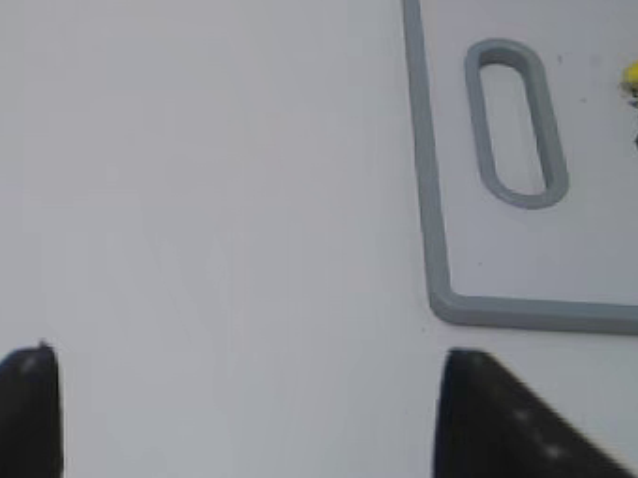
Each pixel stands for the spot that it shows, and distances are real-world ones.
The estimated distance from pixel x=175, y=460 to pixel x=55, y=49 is 9.4 in.
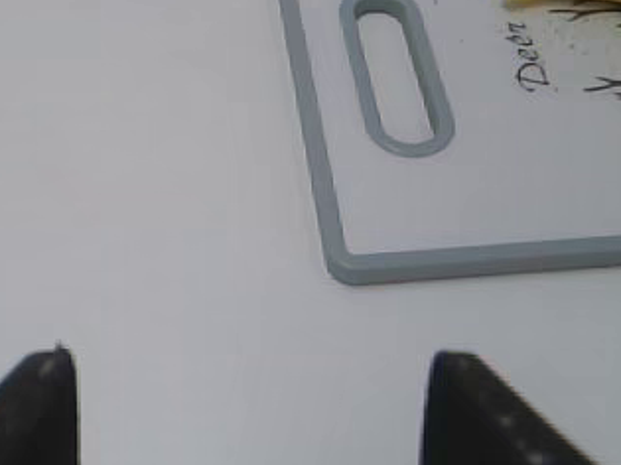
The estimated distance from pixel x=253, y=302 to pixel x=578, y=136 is 6.6 in.
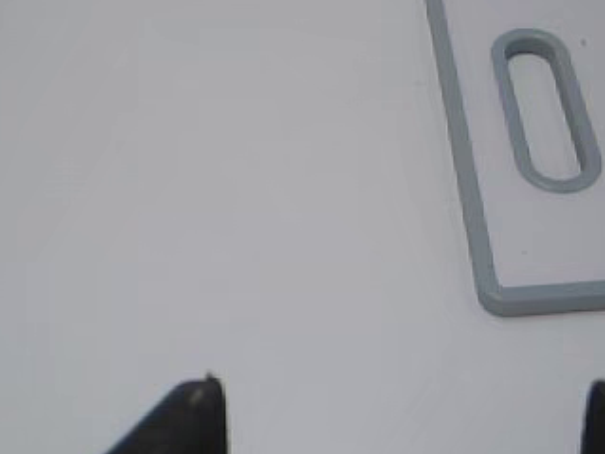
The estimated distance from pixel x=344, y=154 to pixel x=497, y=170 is 2.9 in.
